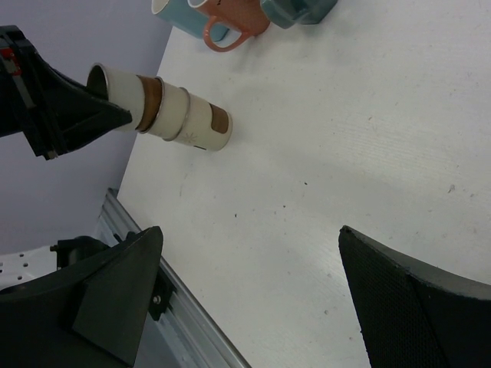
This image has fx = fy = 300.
- left or right from the fingertips to the light blue cup at x=176, y=11: Left.
- the light blue cup at x=176, y=11 depth value: 44.3 centimeters.
- the dark blue cup at x=285, y=13 left/right of gripper: Right.
- forward reach from the jaw tips to the dark blue cup at x=285, y=13: 25.4 centimeters.
